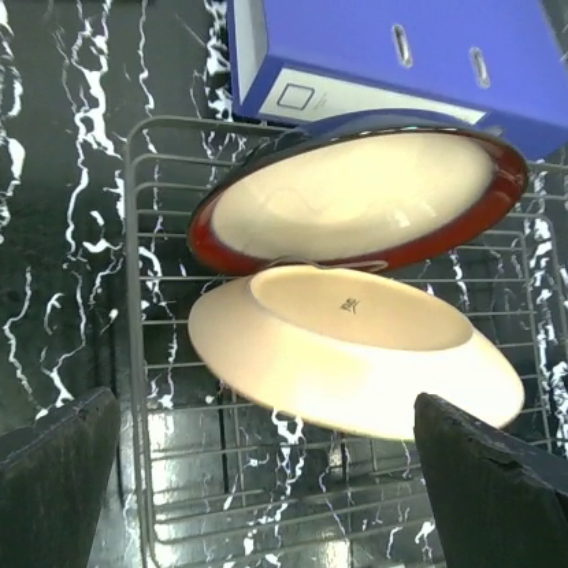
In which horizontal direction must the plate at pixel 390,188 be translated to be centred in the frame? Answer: left
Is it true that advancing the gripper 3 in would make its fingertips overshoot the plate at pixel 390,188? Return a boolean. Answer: false
